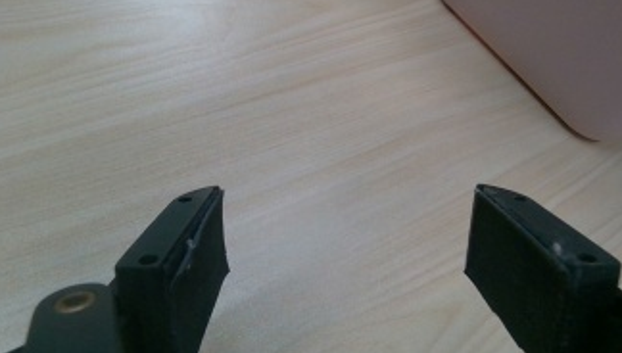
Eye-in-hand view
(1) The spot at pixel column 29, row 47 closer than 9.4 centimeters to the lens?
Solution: No
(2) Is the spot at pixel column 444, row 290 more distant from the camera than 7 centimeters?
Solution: Yes
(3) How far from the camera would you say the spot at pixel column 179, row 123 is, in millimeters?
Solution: Approximately 178 millimeters
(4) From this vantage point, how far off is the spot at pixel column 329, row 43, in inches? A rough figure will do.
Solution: Approximately 9 inches
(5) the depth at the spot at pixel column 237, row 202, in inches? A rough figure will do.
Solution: Approximately 6 inches
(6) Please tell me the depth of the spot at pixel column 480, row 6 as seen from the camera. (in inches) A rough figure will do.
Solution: Approximately 10 inches
